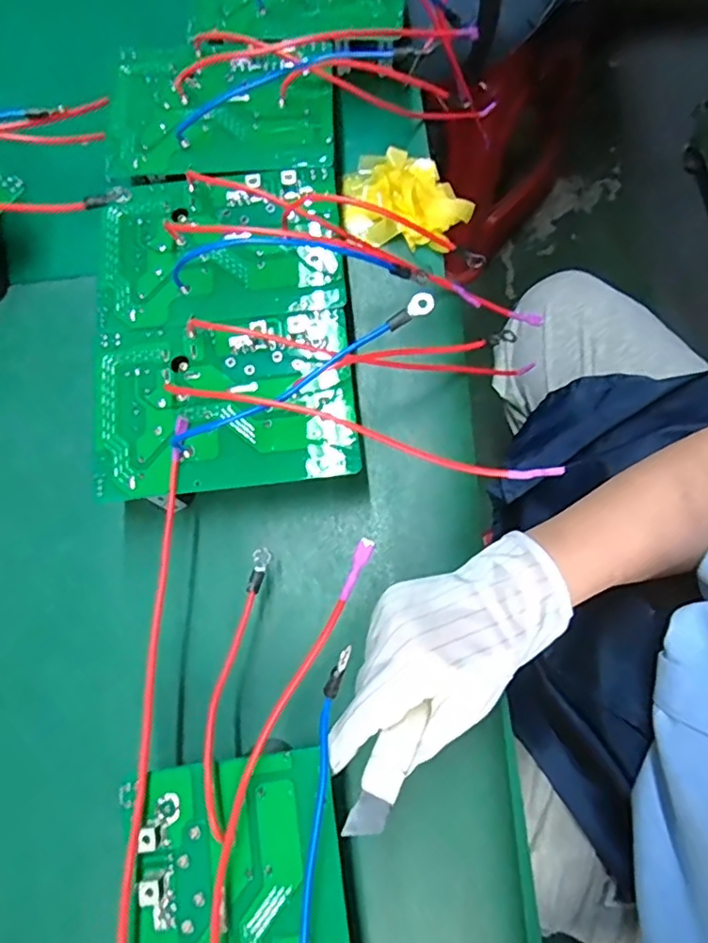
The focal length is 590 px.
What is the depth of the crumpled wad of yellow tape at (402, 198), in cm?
44.1
